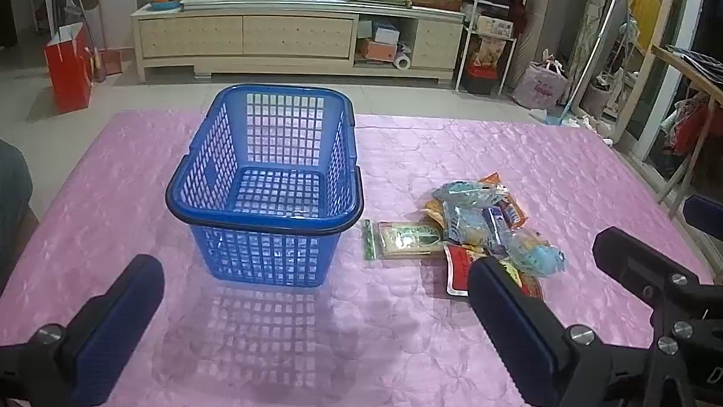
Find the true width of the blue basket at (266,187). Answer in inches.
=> 7.1 in
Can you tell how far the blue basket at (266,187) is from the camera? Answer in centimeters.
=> 51.5 cm
